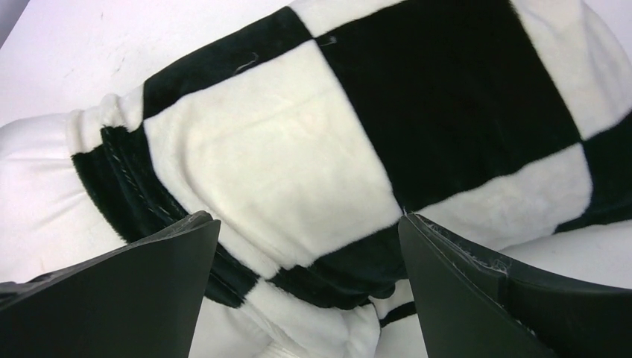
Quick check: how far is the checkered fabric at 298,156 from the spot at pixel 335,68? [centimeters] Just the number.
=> 7.3
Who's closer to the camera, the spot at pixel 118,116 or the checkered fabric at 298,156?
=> checkered fabric at 298,156
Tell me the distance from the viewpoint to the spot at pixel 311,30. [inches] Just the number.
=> 10.1
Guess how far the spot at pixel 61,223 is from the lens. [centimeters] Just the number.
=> 24.2
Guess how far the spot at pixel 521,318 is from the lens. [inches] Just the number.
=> 2.5
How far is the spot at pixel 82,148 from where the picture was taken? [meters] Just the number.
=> 0.250
